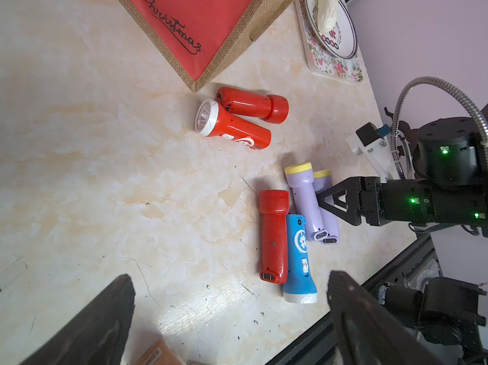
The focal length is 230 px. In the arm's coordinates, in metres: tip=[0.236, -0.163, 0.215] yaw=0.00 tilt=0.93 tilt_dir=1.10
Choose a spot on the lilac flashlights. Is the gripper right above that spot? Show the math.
Lilac flashlights: at (302, 199)
Going straight down, the gripper lands at: (135, 259)
Offset right in the image ≈ 0.248 m
Offset up in the image ≈ 0.079 m
Image right, in the arm's axes = (cos(yaw), sin(yaw)) = (cos(0.00), sin(0.00)) = (1.000, 0.000)
Image up, in the arm's axes = (-sin(yaw), cos(yaw)) = (0.000, 1.000)
Move = offset right · image right + offset up · image up = 0.248 · (1.000, 0.000) + 0.079 · (0.000, 1.000) = (0.248, 0.079) m
Target = tip + move = (0.236, -0.163) + (0.248, 0.079) = (0.484, -0.084) m
Length of the move = √(0.248² + 0.079²) = 0.260 m
Lined up (within 0.02 m)? 0.260 ≥ 0.02, so no
